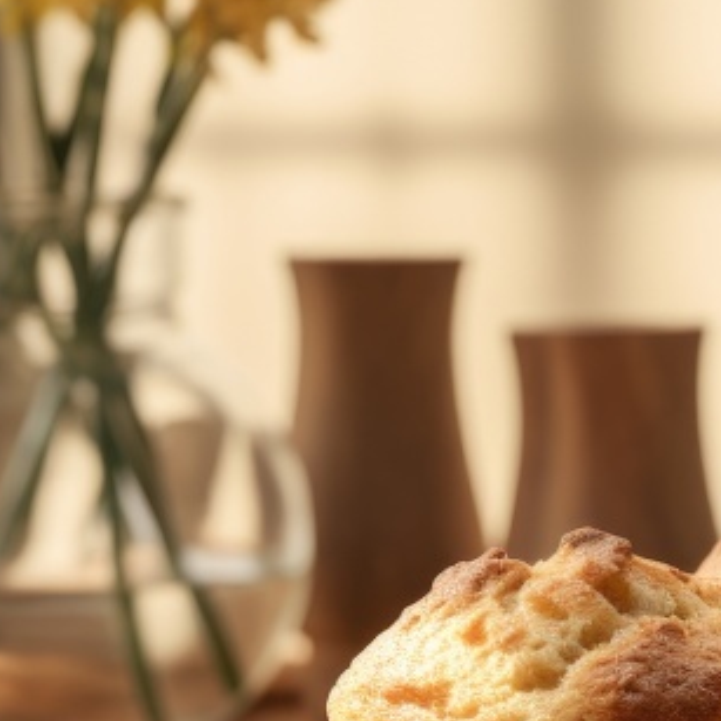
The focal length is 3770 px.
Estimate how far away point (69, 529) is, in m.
0.937
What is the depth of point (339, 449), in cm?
100.0
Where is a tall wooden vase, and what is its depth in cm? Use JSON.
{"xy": [376, 447], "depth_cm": 99.7}
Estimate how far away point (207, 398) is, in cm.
95.9
